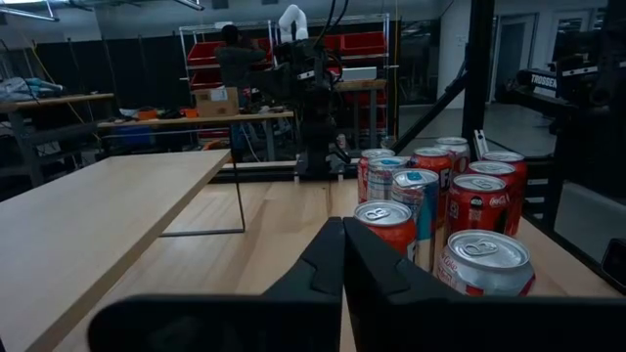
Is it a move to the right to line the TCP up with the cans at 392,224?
yes
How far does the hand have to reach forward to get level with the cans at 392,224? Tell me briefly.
Looking down the gripper's axis, the fingertips are behind the cans at 392,224 by 5.4 in.
